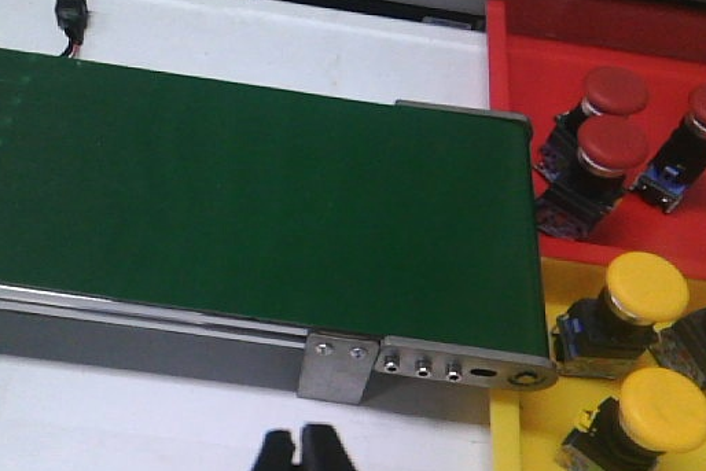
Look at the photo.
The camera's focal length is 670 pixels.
Query: Let's figure out how wide the red button near (616, 91) is.
a: 2.3 centimeters b: 3.5 centimeters
Result: b
Query: Find the true width of the yellow mushroom-head push button near (603, 332).
a: 7.5 centimeters b: 28.9 centimeters c: 3.8 centimeters d: 14.7 centimeters
Result: c
Query: Find the distance between the red button near (616, 91) and the red tray near (548, 33).
a: 16.6 centimeters b: 7.6 centimeters c: 3.5 centimeters d: 1.6 centimeters
Result: a
Query: how far away is the red tray from the camera in this shot
a: 25.1 centimeters b: 11.9 centimeters c: 52.7 centimeters
Result: c
Query: Roughly how long would you say the yellow mushroom-head push button near (603, 332) is?
a: 7.9 centimeters b: 3.8 centimeters
Result: a
